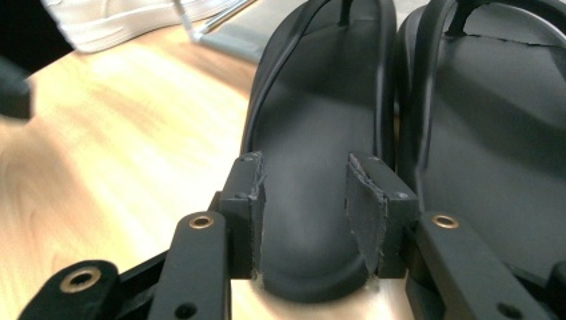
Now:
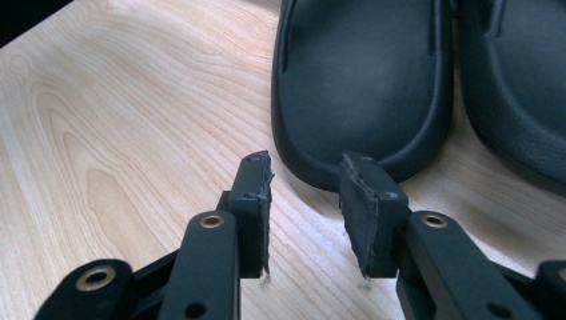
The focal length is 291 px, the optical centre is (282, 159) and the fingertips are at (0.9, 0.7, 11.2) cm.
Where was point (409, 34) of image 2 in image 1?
[356, 139]
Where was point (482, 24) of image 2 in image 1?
[413, 158]
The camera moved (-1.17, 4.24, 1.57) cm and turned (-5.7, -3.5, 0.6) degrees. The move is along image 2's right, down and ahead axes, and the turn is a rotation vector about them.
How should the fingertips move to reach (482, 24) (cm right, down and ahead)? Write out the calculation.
Same point in image 1: (413, 158)
Lens distortion: small
Without the rotation = (413, 158) rotated by (5.7, 3.5, -0.6) degrees = (436, 127)
Parallax in y = 127 - 24 = 103 px
Pixels from centre = 127 - 159 = -32 px
Depth = (focal length * move down - pixels from centre * move ahead) / parallax = (291 * 4.24 - (-32) * 1.57) / 103 = (1233.84 - (-50.24)) / 103 = 1284.08 / 103 = 12.5 cm
Right of the camera = (x - centre x) * depth / focal length = (482 - 282) * 12.5 / 291 = 8.6 cm
Down from the camera = (y - centre y) * depth / focal length = (24 - 159) * 12.5 / 291 = -5.8 cm
From the fingertips = (right, down, depth) - fingertips = (8.6, -5.8, 12.5) - (0.9, 0.7, 11.2) = (7.7, -6.5, 1.3) cm
Between the fingers? no
